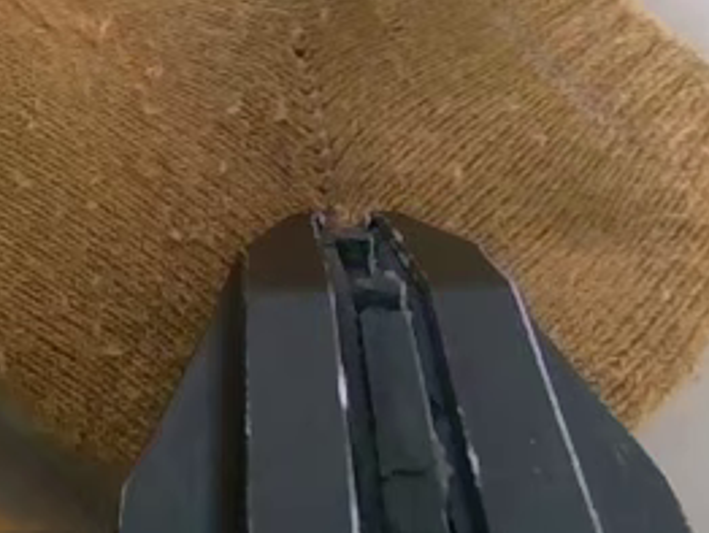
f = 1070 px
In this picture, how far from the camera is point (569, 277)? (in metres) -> 0.100
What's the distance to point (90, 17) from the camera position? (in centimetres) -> 9.7
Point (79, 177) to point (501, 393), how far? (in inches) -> 1.7
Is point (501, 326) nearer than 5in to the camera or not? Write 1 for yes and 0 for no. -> 1
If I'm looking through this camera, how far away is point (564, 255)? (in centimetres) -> 10.0
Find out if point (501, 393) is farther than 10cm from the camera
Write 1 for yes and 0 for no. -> 0
